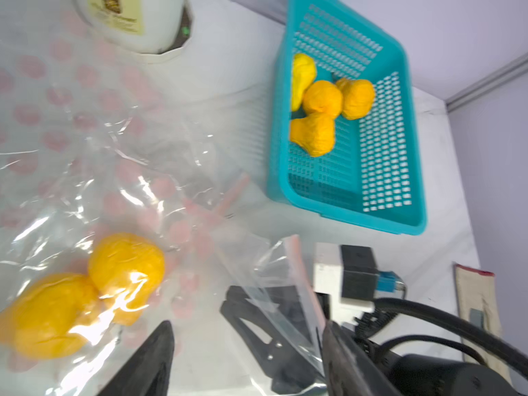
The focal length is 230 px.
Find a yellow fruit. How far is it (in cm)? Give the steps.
Pixel: (125, 263)
Edge pixels: (91, 256), (151, 293)
Size in the image = √((151 − 91)² + (293 − 256)²) = 70 px
Physical size ≈ 6.9 cm
Distance from the camera = focal length × physical size ÷ size in the image = 230 × 6.9 ÷ 70 = 22.7 cm
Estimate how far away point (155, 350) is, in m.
0.077
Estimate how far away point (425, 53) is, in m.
0.582
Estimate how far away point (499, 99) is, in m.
0.622
